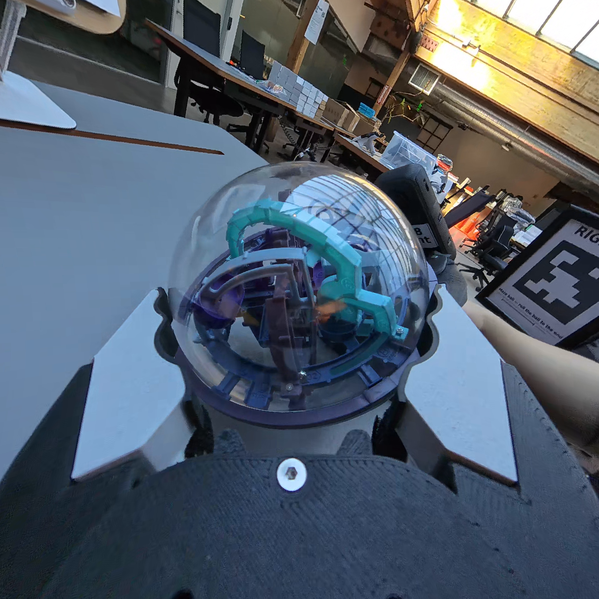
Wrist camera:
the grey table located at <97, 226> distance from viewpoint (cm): 25.5
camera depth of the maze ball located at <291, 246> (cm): 11.1
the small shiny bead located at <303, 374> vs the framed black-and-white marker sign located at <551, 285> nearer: small shiny bead
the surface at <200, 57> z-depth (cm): 177.2
